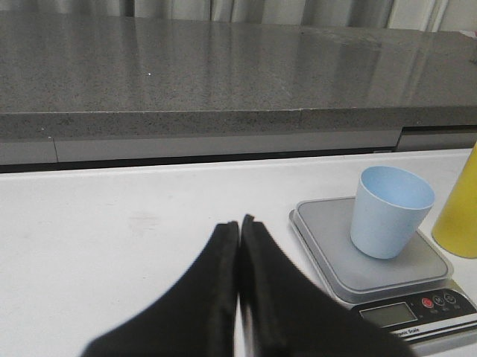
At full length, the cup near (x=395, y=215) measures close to 10.1 centimeters.
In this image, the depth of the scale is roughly 38.6 centimeters.
